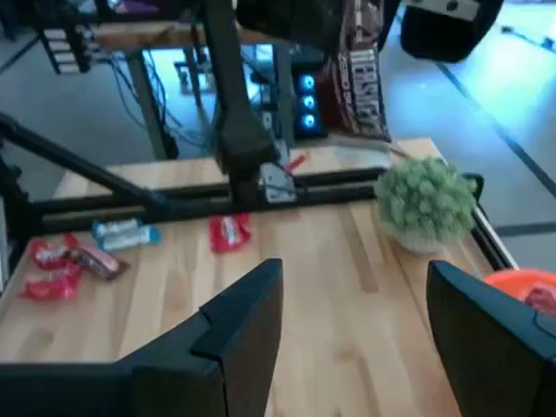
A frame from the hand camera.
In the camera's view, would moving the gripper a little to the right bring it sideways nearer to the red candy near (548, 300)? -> yes
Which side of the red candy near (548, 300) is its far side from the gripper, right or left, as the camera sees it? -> right
